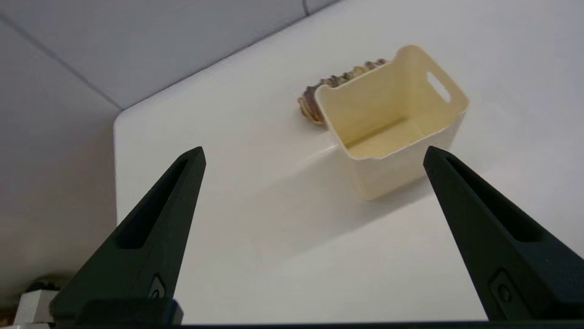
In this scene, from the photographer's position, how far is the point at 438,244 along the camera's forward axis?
32.4cm

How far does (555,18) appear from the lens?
407mm

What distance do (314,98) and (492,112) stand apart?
0.757ft

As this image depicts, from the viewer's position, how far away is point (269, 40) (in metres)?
0.552

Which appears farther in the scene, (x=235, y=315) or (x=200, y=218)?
(x=200, y=218)

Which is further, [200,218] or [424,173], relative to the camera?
[200,218]

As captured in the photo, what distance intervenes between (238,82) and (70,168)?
17.05 inches

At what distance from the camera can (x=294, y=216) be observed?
15.14 inches

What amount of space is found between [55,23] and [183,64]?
185 millimetres

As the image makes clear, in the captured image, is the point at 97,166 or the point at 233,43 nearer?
the point at 233,43

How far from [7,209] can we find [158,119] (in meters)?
0.467

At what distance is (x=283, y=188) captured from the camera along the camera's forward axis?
407 millimetres

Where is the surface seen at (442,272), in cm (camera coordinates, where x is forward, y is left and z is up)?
(31.2, -15.6, -11.0)

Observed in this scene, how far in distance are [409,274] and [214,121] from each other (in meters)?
0.371

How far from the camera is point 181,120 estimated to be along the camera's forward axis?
1.707 feet

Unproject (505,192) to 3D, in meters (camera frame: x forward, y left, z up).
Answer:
(0.329, -0.236, -0.027)

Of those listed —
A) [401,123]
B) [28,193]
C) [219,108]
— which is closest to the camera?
[401,123]

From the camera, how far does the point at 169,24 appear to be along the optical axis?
1.587ft

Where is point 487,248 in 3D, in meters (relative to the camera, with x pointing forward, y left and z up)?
(0.082, -0.054, -0.022)

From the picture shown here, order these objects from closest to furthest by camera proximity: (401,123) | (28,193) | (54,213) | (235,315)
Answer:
(235,315)
(401,123)
(28,193)
(54,213)

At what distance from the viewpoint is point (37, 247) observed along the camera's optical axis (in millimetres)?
813

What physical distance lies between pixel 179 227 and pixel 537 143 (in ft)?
1.342

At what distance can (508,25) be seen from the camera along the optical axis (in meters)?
0.424
